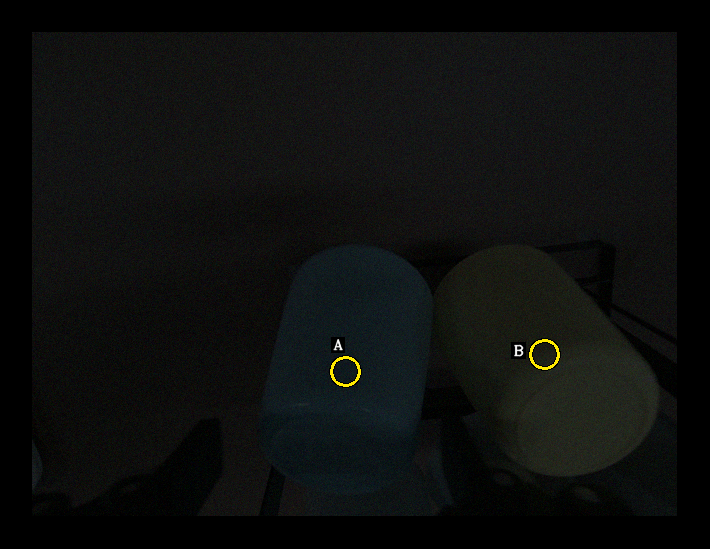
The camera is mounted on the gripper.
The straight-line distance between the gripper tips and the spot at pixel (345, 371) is 4.2 cm.
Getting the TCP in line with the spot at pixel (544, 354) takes 7.2 cm to the right and 4.1 cm up.
